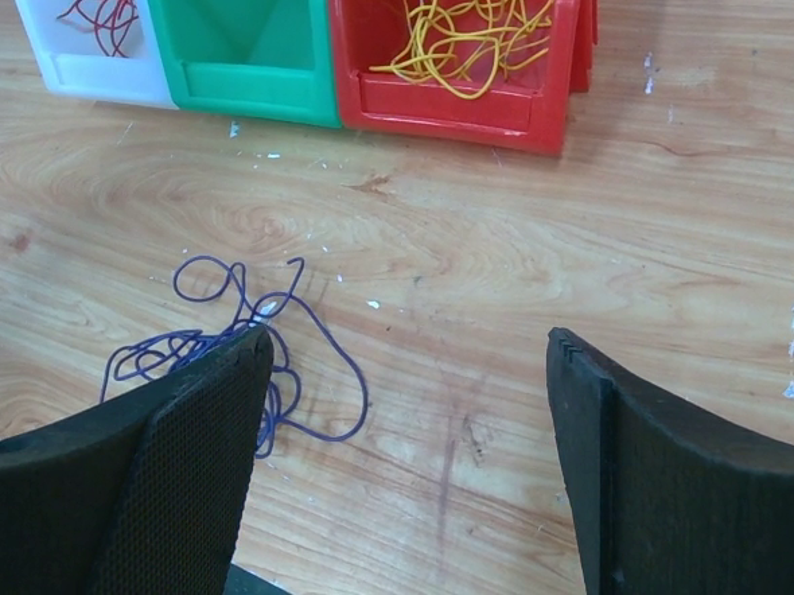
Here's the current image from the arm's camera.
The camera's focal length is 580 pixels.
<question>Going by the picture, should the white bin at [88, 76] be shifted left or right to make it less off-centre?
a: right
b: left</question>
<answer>a: right</answer>
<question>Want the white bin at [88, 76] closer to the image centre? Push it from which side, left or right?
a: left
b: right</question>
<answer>a: left</answer>
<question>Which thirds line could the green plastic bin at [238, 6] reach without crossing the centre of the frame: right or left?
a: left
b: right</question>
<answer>a: left</answer>
